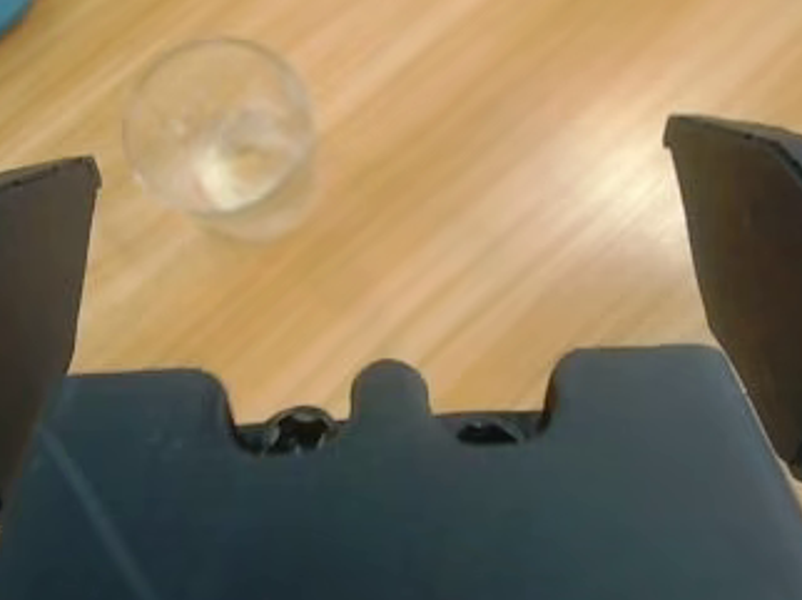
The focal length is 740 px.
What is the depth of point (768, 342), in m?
0.10
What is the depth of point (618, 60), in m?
0.37
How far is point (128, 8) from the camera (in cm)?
37.7
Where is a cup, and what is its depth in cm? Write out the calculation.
Position in the image: (220, 130)
Edges: (185, 209), (265, 49)
Size in the image = √((265 − 185)² + (209 − 49)²) = 179 px
Actual size ≈ 8.7 cm
Distance = focal length × actual size ÷ size in the image = 740 × 8.7 ÷ 179 = 36.0 cm
